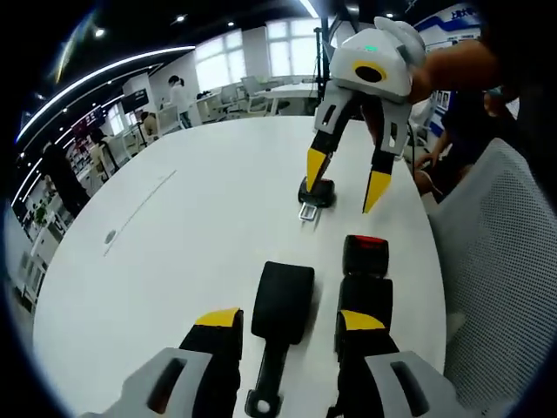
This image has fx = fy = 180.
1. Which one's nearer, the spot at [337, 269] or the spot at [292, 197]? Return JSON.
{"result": "spot at [337, 269]"}
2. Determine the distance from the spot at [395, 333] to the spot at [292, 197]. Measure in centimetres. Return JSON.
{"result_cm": 23.9}
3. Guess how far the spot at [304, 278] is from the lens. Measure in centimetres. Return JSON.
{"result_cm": 16.7}
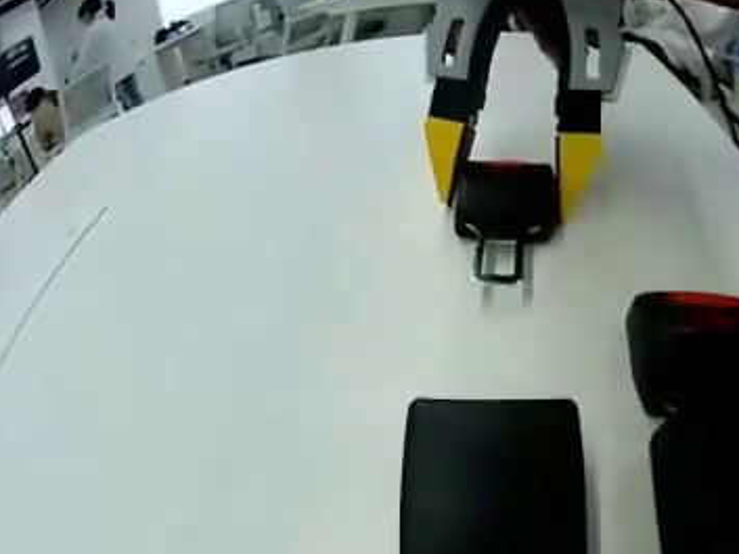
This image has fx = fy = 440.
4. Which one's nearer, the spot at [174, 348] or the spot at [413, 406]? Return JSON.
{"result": "spot at [413, 406]"}
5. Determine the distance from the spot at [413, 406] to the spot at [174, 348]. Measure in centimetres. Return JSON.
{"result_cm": 15.0}
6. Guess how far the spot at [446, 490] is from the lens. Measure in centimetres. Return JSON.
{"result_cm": 10.2}
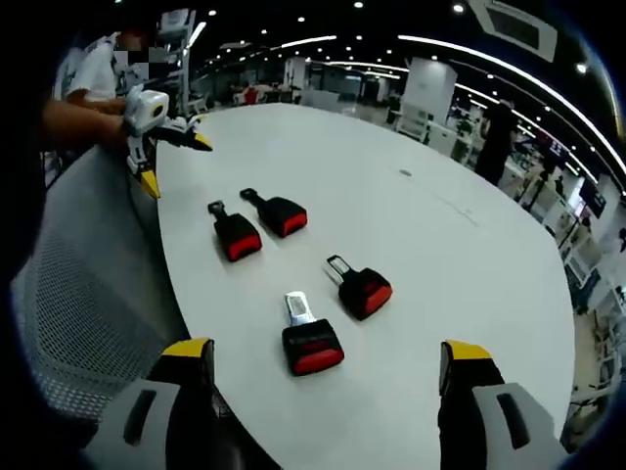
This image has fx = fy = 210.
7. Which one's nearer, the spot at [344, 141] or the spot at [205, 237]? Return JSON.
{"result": "spot at [205, 237]"}
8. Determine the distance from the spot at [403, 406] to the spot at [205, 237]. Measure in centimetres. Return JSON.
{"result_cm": 34.5}
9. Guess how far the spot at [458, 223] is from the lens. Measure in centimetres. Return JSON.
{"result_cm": 40.2}
